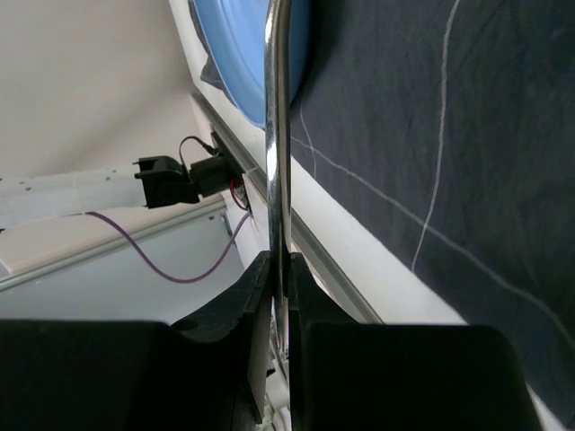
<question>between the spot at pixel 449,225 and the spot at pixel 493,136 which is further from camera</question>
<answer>The spot at pixel 449,225, by depth.</answer>
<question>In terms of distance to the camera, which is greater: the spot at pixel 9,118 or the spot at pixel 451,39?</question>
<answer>The spot at pixel 9,118 sits farther back.</answer>
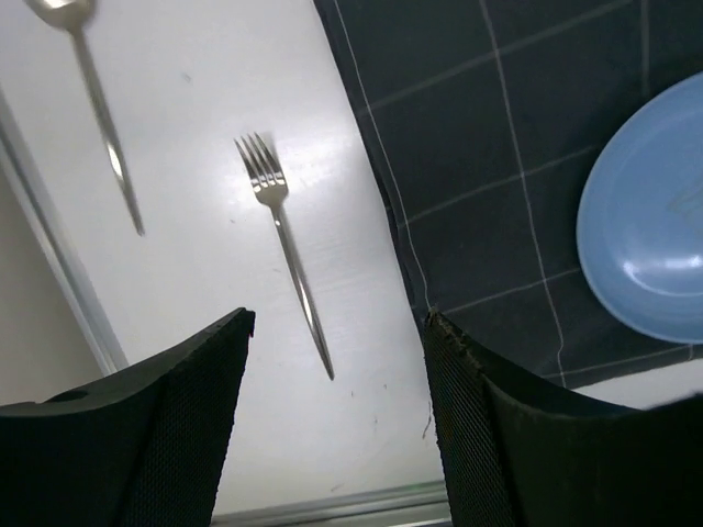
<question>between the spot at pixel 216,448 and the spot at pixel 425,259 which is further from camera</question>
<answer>The spot at pixel 425,259, by depth.</answer>
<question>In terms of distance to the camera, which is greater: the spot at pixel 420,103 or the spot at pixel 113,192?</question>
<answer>The spot at pixel 113,192 sits farther back.</answer>
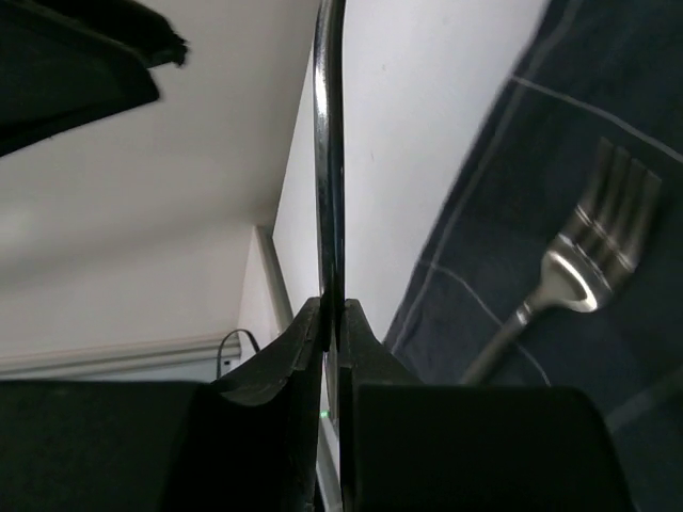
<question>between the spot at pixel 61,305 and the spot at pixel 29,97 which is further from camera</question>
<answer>The spot at pixel 61,305, by depth.</answer>
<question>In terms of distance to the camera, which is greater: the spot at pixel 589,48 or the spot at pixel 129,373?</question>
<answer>The spot at pixel 129,373 sits farther back.</answer>
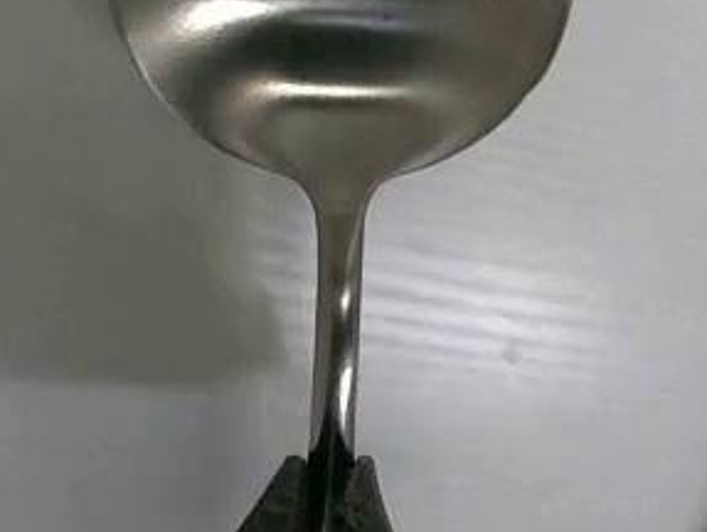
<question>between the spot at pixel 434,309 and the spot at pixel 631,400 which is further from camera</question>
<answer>The spot at pixel 631,400, by depth.</answer>
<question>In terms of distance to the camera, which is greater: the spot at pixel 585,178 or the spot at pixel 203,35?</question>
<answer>The spot at pixel 585,178 sits farther back.</answer>
